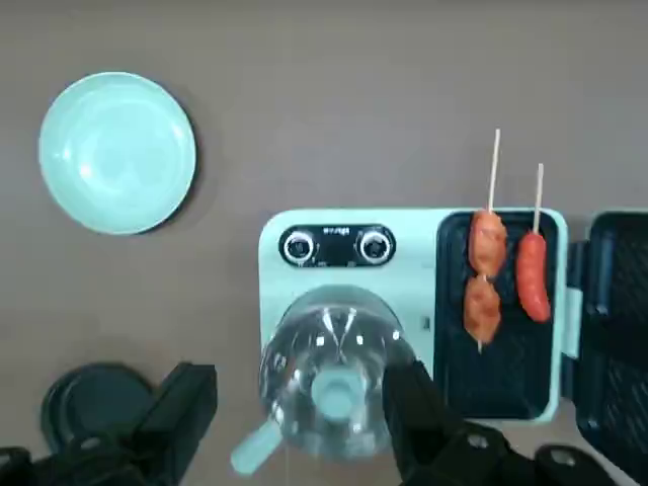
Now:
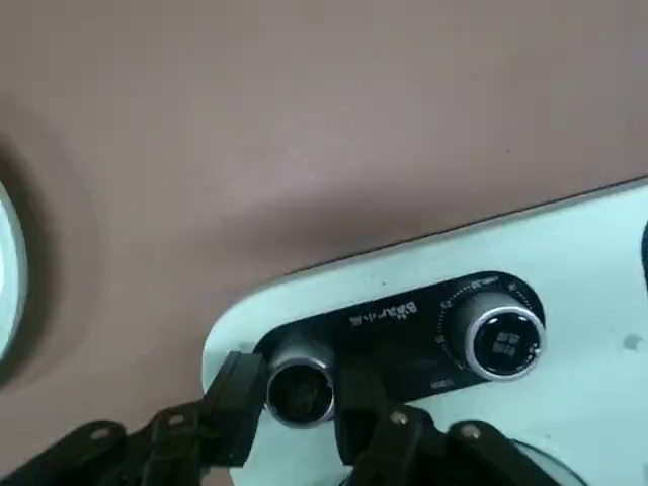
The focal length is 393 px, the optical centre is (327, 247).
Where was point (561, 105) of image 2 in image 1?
[436, 172]
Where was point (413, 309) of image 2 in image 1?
[347, 231]
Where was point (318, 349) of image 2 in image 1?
[308, 235]
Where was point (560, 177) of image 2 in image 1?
[429, 202]
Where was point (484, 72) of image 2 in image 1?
[407, 149]
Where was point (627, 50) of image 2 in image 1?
[468, 156]
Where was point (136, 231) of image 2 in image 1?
[240, 176]
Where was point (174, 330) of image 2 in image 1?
[244, 225]
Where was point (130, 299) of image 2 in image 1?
[228, 205]
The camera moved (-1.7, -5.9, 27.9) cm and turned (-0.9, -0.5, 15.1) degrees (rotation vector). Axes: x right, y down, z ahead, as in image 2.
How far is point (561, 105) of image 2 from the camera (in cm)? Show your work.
Same point in image 1: (436, 172)
Lens distortion: small
Corrected for the turn = (436, 172) rotated by (0.9, 0.5, -15.1) degrees = (416, 139)
Parallax in x = 416 - 561 = -145 px
Pixels from centre = 416 - 327 = 89 px
Depth = (focal length * move right - pixels from centre * move ahead) / parallax = (393 * (-1.7) - 89 * 27.9) / (-145) = (-668.1 - 2483.1) / (-145) = -3151.2 / (-145) = 21.7 cm
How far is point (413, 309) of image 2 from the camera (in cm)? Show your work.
Same point in image 1: (347, 231)
Lens distortion: small
Corrected for the turn = (347, 231) rotated by (0.9, 0.5, -15.1) degrees = (345, 220)
Parallax in y = 220 - 309 = -89 px
Pixels from centre = 220 - 247 = -27 px
Depth = (focal length * move down - pixels from centre * move ahead) / parallax = (393 * (-5.9) - (-27) * 27.9) / (-89) = (-2318.7 - (-753.3)) / (-89) = -1565.4 / (-89) = 17.6 cm
